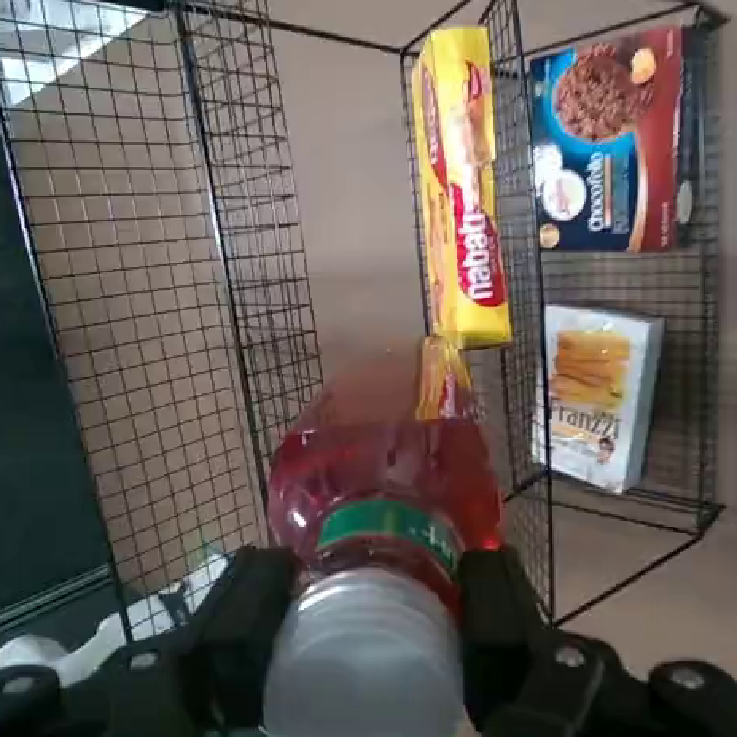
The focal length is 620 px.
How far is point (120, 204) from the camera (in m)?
1.17
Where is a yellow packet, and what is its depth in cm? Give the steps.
Location: (464, 191)
Edge pixels: (446, 29), (472, 347)
Size in the image = sqrt((472 - 446)^2 + (347 - 29)^2) = 319 px
Real size: about 19.5 cm
Depth = focal length * real size / size in the image = 620 * 19.5 / 319 = 37.9 cm
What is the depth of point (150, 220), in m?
1.10
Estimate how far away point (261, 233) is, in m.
0.89
